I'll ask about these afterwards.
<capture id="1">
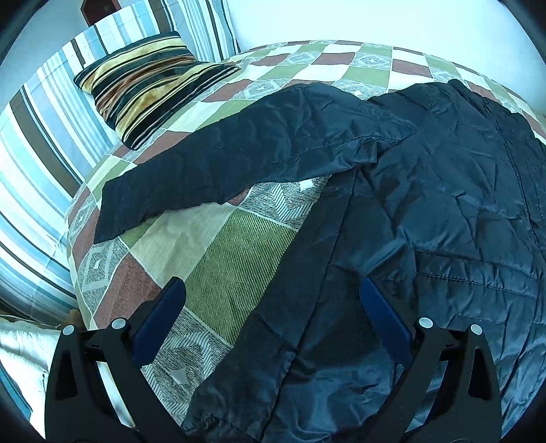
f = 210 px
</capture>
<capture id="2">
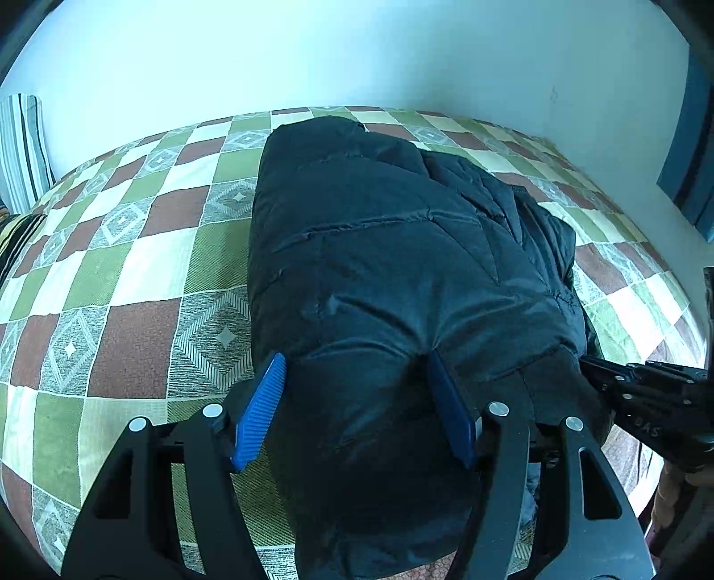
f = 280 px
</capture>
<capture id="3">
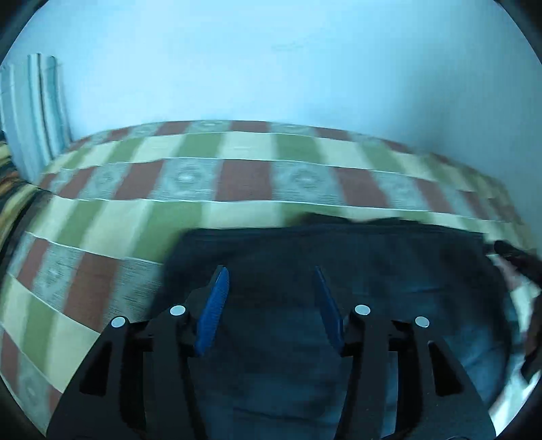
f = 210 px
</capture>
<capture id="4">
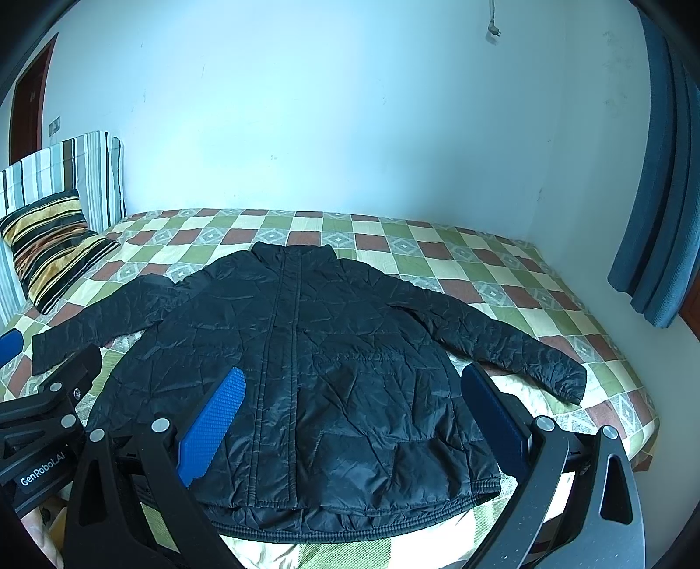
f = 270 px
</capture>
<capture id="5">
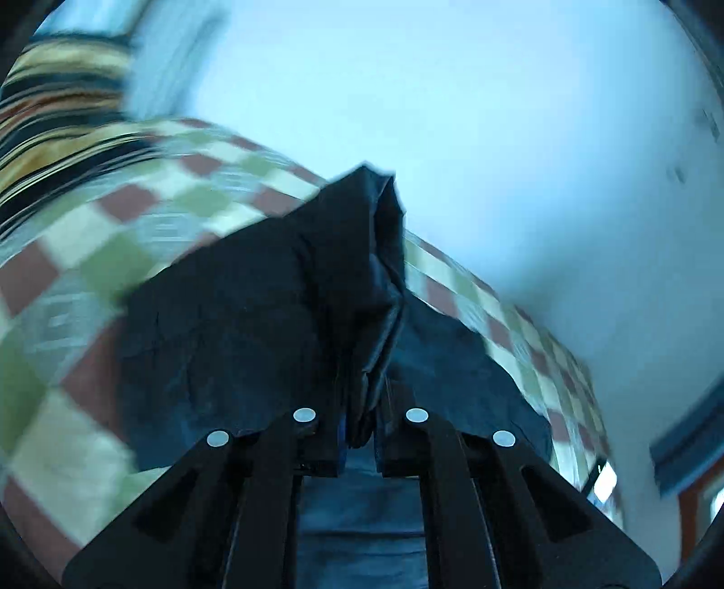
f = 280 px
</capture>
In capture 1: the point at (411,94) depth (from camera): 24.2 centimetres.
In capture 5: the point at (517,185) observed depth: 72.1 centimetres.
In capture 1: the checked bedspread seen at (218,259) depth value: 18.9 centimetres.
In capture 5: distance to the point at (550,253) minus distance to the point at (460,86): 21.1 centimetres.
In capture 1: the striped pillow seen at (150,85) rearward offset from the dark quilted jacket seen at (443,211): 30.2 centimetres.
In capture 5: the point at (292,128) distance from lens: 73.0 centimetres.
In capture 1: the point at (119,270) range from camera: 21.0 centimetres.
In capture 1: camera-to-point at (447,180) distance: 15.1 centimetres.
